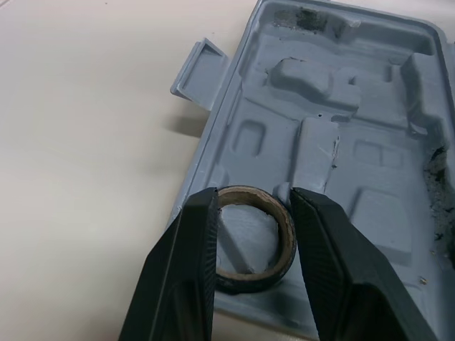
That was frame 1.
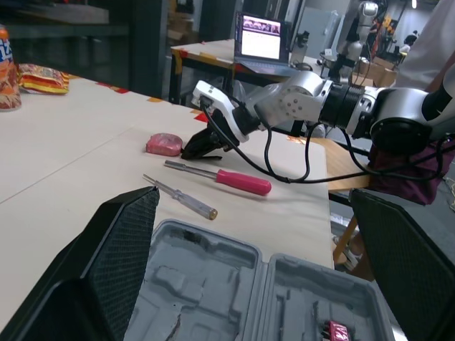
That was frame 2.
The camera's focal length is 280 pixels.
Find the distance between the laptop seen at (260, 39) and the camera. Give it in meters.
Around 1.353 m.
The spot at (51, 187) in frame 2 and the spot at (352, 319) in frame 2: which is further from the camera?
The spot at (51, 187) in frame 2.
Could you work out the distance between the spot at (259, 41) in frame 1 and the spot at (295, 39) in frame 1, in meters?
~0.025 m
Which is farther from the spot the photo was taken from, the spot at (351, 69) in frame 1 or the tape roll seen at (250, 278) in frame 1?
The spot at (351, 69) in frame 1 is further.
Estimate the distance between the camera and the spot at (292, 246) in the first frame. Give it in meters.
0.101 m or so.
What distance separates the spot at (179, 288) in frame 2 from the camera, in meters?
Estimated at 0.256 m.
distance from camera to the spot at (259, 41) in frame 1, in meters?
Its depth is about 0.179 m.
